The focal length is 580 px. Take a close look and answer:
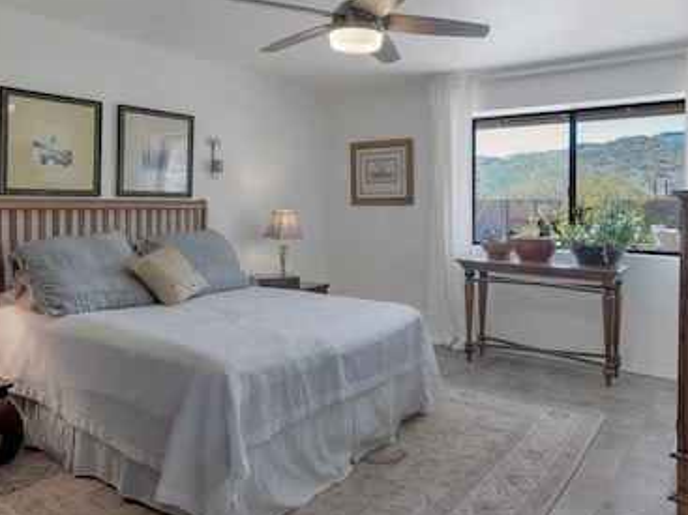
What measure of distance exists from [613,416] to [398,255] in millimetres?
2477

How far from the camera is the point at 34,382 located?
301cm

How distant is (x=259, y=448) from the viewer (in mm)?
2377

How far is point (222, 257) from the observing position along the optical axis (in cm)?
395

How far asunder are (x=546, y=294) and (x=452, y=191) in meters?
1.14

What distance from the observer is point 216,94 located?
15.2 ft

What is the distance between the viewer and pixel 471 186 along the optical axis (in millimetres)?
4977

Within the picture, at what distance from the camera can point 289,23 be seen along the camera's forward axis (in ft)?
11.5

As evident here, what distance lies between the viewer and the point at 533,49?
395cm

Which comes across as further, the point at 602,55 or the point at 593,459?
the point at 602,55

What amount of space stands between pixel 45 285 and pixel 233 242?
6.34ft

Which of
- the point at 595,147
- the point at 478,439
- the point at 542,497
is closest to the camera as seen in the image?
the point at 542,497

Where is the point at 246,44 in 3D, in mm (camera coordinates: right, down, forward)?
(-687, -1528, 4017)

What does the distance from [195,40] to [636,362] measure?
12.9 ft

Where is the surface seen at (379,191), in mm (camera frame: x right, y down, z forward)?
(352, -639, 5461)

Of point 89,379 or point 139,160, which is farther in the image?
point 139,160

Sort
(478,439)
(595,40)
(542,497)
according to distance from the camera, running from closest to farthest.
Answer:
(542,497), (478,439), (595,40)

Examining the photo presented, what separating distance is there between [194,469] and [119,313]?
113cm

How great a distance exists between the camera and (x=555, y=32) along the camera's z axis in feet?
11.6

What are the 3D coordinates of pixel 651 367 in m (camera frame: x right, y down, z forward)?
(2.24, 0.79, 4.15)

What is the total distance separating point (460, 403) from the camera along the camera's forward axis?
363 cm

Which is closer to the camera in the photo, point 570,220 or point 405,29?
point 405,29

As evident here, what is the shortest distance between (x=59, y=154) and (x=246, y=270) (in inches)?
71.5
